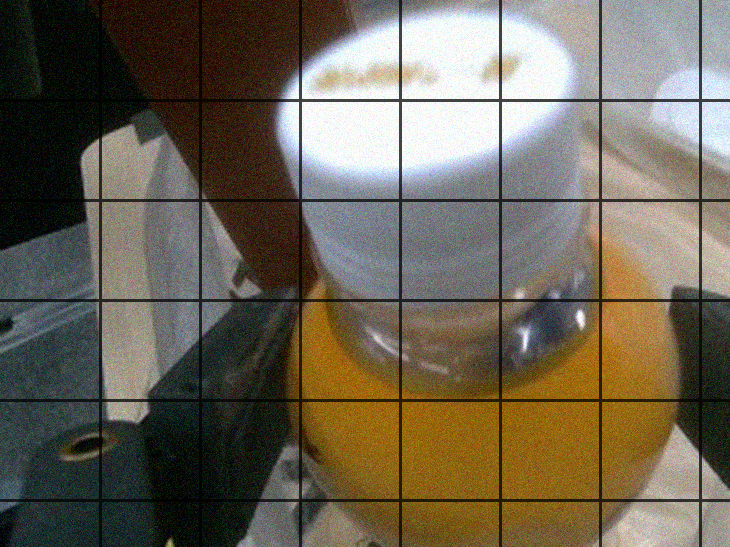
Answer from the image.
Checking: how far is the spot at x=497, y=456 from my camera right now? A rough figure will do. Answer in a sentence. The spot at x=497, y=456 sits 6 cm from the camera.
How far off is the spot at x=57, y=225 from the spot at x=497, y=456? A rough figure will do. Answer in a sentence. The Euclidean distance from the spot at x=497, y=456 to the spot at x=57, y=225 measures 158 cm.
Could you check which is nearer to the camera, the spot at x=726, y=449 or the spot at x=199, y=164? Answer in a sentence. The nearer to the camera, of the spot at x=726, y=449 and the spot at x=199, y=164, is the spot at x=726, y=449.
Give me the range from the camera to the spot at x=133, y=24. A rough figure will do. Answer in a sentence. As far as I can tell, the spot at x=133, y=24 is 12 cm from the camera.
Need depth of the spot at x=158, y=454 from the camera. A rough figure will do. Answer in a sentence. Along the camera's viewing axis, the spot at x=158, y=454 is 7 cm out.
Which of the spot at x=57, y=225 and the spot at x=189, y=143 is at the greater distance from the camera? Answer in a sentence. Comparing the spot at x=189, y=143 and the spot at x=57, y=225, the more distant object is the spot at x=57, y=225.
